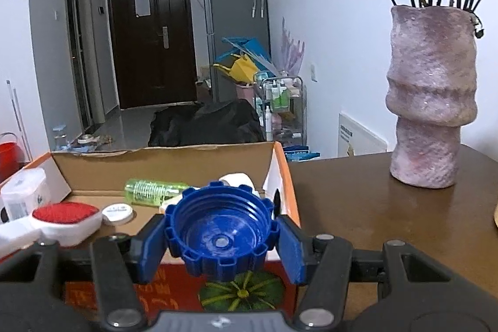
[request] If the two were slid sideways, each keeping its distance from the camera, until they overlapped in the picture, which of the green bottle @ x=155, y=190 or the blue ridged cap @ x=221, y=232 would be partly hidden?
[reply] the green bottle
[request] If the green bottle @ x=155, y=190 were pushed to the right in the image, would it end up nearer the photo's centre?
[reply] yes
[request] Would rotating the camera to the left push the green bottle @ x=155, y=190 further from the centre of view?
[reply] no
